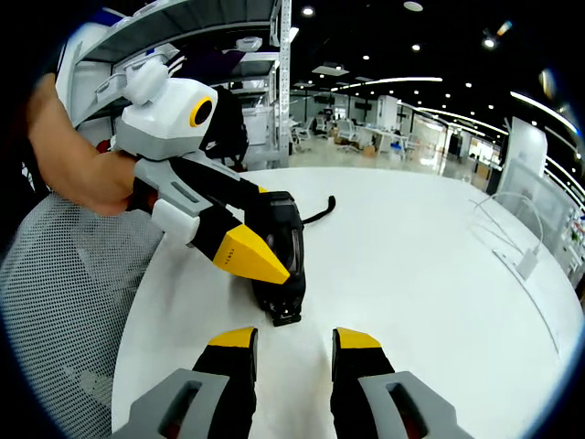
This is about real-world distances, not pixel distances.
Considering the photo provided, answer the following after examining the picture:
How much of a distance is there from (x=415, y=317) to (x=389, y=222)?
17.6 centimetres

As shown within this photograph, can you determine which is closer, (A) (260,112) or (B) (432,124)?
(A) (260,112)

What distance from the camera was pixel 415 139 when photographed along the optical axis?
148.00 inches

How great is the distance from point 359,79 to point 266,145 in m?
4.894

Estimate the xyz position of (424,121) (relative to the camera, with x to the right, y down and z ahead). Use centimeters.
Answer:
(352.5, -306.0, 371.3)

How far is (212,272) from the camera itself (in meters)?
0.199

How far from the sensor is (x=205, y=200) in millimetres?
122

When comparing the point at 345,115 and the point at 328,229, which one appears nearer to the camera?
the point at 328,229

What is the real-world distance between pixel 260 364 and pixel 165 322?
0.324 feet

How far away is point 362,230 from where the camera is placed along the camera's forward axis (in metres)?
0.267

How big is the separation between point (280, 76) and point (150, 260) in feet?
3.009

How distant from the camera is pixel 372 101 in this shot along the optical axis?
4270 millimetres

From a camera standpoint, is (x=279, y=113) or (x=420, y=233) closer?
(x=420, y=233)

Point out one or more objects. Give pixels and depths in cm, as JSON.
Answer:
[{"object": "tape", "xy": [292, 251], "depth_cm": 14.2}]

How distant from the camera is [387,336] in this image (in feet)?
0.450

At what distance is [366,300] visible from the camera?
0.171 m

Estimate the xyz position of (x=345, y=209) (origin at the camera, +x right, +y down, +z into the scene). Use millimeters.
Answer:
(85, -40, 317)

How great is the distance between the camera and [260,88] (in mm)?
1575
